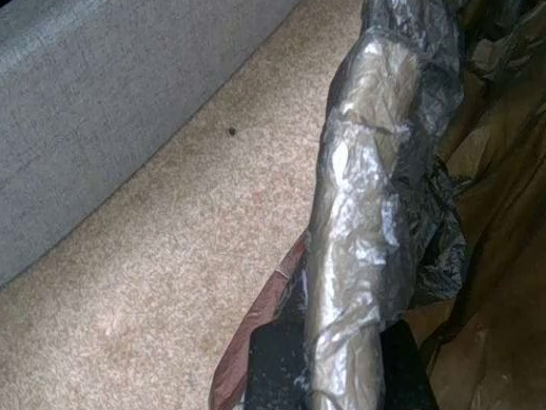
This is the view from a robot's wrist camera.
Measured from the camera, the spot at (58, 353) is 46 cm away.
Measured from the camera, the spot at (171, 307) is 47 cm away.
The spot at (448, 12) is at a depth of 14 cm.
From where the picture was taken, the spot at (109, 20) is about 43 cm away.
